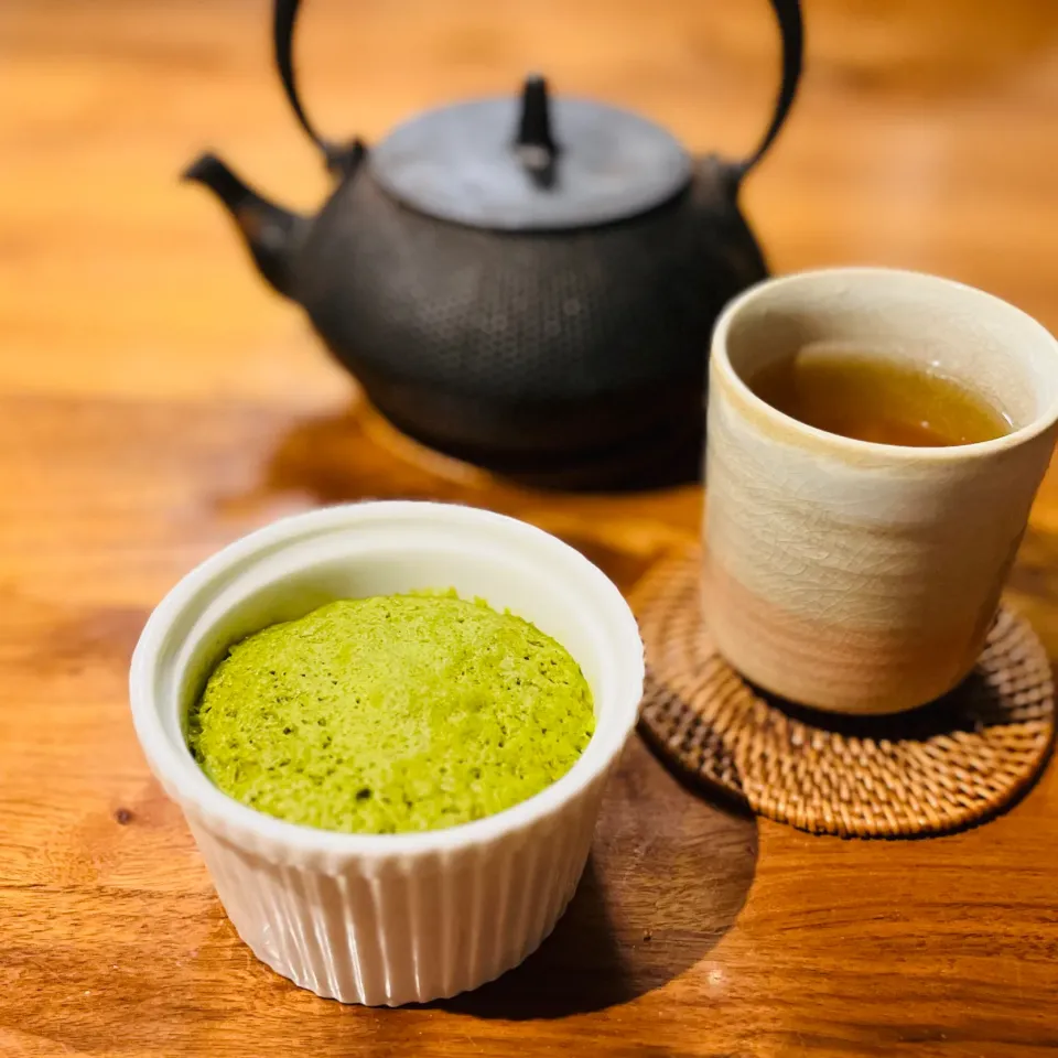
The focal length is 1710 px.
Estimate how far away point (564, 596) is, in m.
0.335
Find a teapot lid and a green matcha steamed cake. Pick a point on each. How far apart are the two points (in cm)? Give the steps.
Teapot lid: at (531, 163), depth ≈ 41.5 cm
Green matcha steamed cake: at (392, 716), depth ≈ 31.0 cm
Gap in the image plane ≈ 12.5 cm
Depth gap = 41.5 − 31.0 = 10.5 cm
Straight-line distance = √(gap in the image plane² + depth gap²) = √(12.5² + 10.5²) = 16.3 cm
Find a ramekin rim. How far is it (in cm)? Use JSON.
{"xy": [363, 844], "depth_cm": 28.3}
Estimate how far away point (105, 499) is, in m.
0.441
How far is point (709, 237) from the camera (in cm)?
42.6
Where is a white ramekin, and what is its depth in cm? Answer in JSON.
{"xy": [390, 877], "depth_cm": 28.7}
